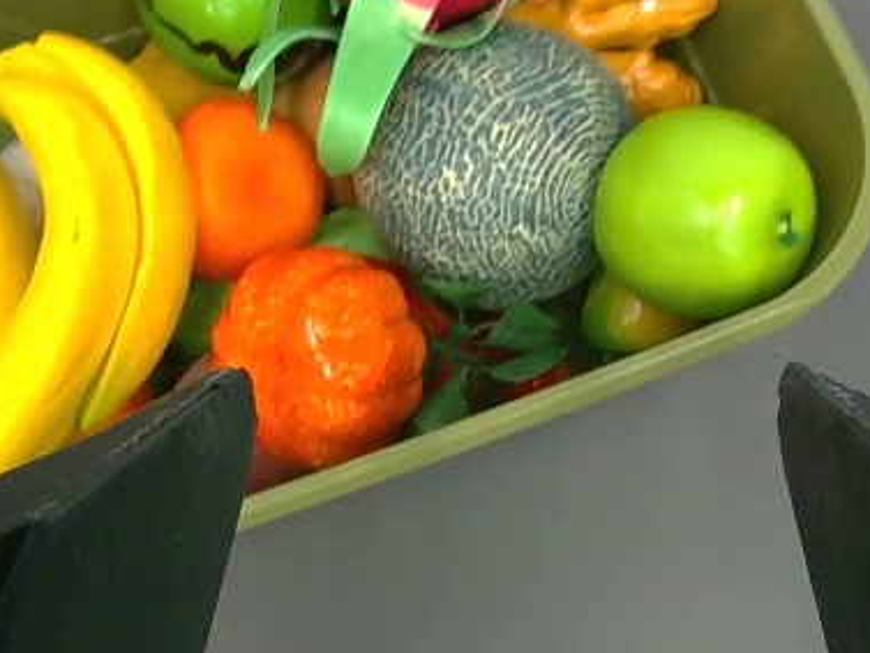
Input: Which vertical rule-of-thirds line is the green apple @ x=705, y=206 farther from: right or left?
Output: Left
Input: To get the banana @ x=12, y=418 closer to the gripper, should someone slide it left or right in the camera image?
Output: Right
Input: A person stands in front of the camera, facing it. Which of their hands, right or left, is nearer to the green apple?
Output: Left
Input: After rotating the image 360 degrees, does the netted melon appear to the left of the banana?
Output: No
